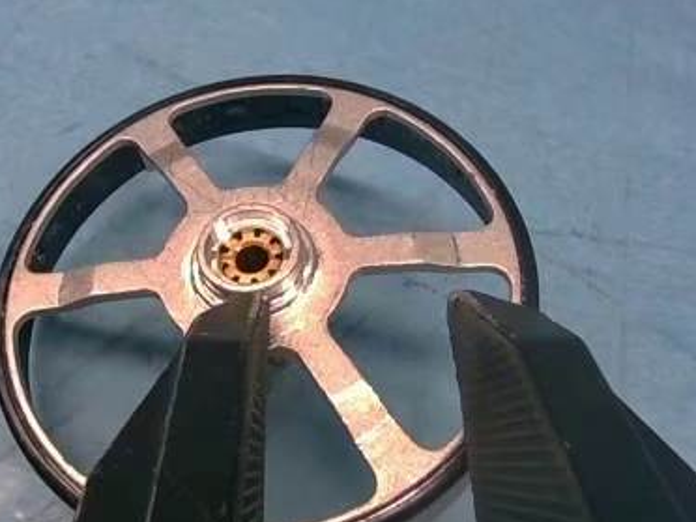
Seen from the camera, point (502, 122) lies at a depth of 0.189 metres.
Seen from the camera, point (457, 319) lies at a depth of 0.097 metres.
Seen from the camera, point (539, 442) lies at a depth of 0.072 metres.
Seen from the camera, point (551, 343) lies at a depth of 0.082 metres.
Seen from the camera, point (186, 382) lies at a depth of 0.074 metres.
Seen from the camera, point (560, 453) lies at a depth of 0.068 metres.
